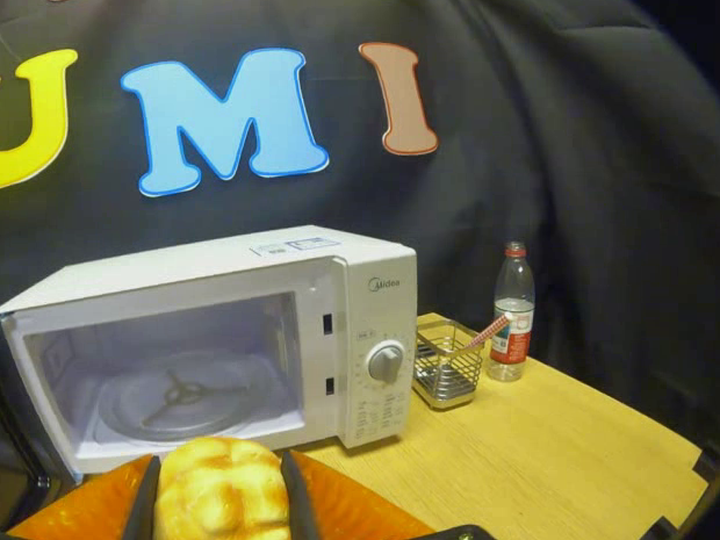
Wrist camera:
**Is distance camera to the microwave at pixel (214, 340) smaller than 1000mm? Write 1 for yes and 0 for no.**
1

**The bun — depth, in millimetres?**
Approximately 86mm.

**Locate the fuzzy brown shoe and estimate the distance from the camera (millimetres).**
I don't see any fuzzy brown shoe in this image.

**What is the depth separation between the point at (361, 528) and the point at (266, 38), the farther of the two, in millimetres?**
520mm more distance.

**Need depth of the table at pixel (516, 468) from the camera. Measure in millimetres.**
I'd say 338mm.

